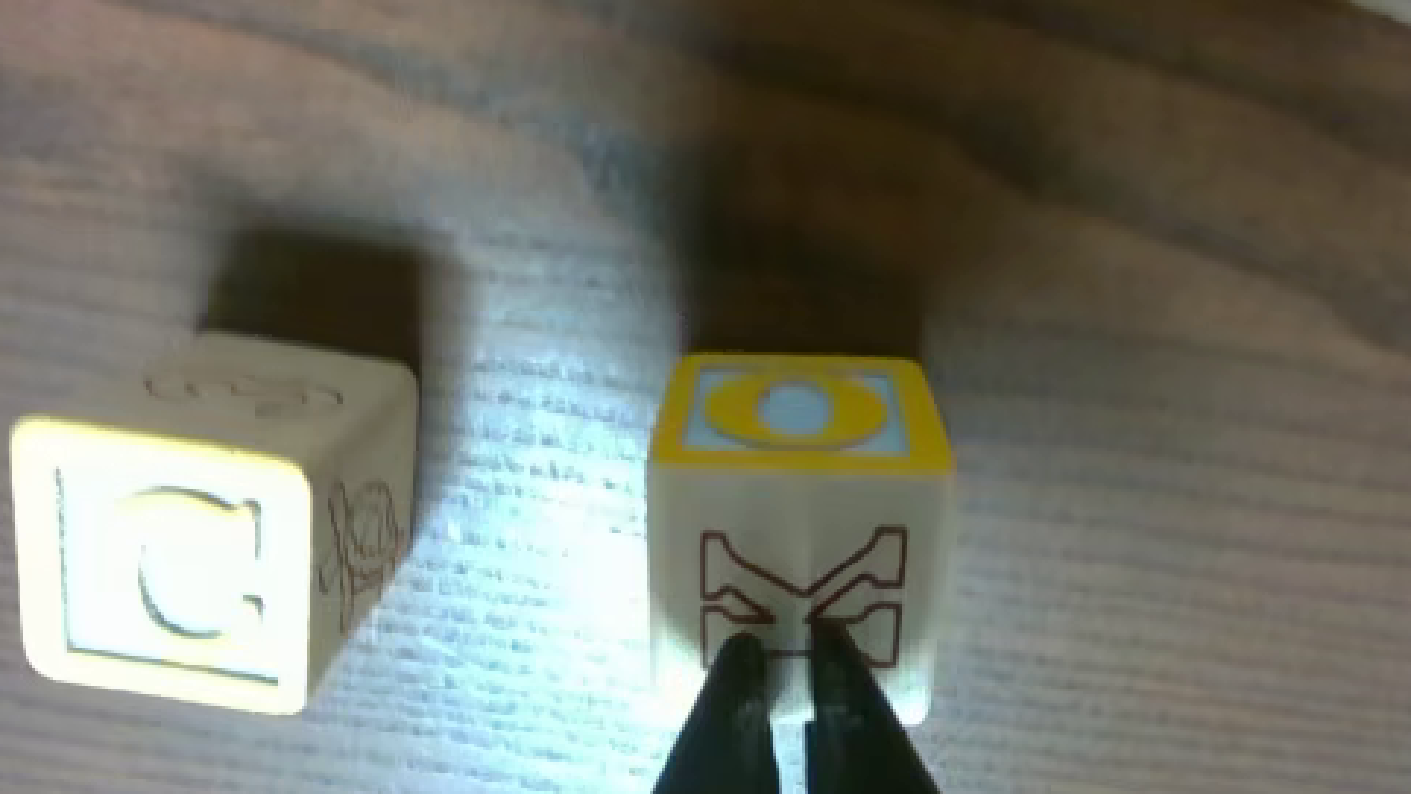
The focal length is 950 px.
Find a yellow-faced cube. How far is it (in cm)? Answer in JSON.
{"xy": [800, 467], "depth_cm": 9.2}
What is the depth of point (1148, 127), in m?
0.11
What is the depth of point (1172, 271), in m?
0.11
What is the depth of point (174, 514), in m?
0.09
